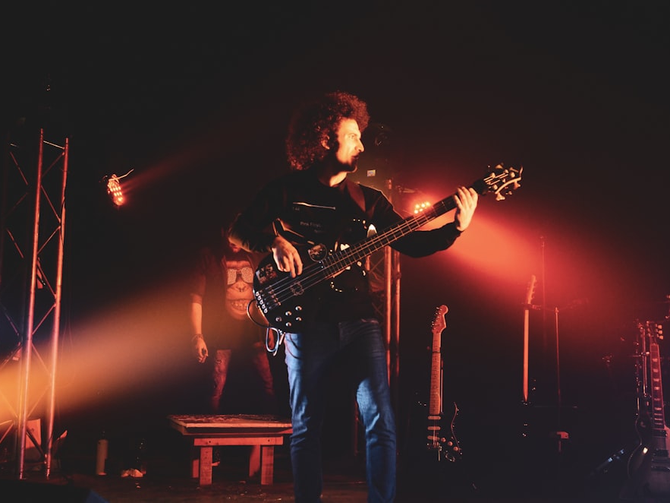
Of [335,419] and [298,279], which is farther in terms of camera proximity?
[335,419]

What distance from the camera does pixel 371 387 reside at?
285cm

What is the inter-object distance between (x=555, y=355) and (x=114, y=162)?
521 centimetres

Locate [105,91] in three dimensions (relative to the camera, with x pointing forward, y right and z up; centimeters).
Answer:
(609, -230, 160)

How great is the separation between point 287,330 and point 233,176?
432 cm

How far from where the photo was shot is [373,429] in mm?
2820

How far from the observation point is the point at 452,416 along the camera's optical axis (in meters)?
5.35

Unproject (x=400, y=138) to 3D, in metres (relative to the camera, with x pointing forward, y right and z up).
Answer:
(6.55, 0.70, 1.20)

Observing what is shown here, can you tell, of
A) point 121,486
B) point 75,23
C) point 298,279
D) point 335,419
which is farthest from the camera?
point 335,419

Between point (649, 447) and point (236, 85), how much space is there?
5237mm

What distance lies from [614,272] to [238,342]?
415 centimetres

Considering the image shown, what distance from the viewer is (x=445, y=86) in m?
7.12

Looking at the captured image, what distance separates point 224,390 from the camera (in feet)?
21.5

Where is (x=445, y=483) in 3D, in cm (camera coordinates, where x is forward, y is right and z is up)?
(502, 90, -189)

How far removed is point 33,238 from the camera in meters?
5.03

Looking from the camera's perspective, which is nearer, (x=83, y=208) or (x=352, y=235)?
(x=352, y=235)

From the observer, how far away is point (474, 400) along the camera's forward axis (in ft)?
23.6

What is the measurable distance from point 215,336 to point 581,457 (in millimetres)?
3741

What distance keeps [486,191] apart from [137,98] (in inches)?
173

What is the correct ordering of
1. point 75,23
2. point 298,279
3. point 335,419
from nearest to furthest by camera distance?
point 298,279
point 75,23
point 335,419

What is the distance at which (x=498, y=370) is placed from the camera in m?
7.26

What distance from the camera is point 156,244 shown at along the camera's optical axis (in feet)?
21.9

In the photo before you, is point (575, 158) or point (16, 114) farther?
point (575, 158)
